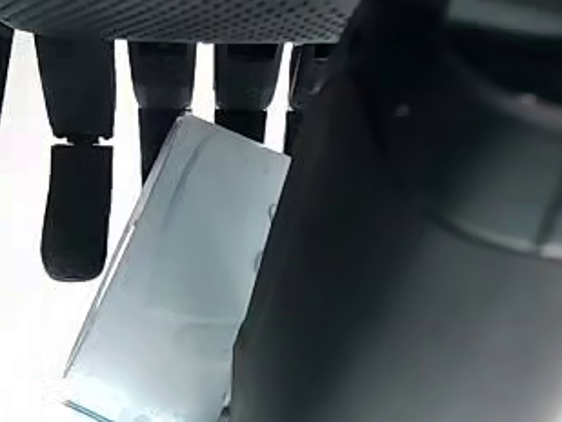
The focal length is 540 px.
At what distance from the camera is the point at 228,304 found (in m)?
0.11

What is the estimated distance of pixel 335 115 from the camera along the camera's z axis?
53 millimetres

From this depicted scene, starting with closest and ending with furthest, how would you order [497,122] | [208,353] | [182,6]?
1. [497,122]
2. [182,6]
3. [208,353]

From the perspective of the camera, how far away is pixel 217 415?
0.11 m

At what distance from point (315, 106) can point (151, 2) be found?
3.9cm

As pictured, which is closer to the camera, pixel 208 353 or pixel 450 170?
pixel 450 170

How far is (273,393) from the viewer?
0.06m

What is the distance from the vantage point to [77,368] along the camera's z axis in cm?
11.0

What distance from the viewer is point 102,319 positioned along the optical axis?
0.11 meters

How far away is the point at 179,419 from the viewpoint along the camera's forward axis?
0.350 ft

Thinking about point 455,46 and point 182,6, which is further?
point 182,6

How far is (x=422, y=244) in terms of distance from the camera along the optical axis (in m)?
0.05

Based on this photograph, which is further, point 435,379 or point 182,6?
point 182,6

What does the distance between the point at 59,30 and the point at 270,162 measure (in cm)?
4.9

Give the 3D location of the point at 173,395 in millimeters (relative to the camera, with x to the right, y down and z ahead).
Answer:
(-21, 37, 106)

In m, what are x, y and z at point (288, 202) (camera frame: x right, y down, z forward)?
(0.001, -0.001, 0.061)

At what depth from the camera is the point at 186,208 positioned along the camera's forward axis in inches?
4.38

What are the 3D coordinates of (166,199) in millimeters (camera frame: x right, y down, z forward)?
(-24, -3, 111)

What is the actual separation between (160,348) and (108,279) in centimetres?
1.8

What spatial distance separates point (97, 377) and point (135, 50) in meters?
0.07

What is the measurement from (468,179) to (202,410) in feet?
0.26

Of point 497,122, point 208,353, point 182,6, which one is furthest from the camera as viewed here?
point 208,353
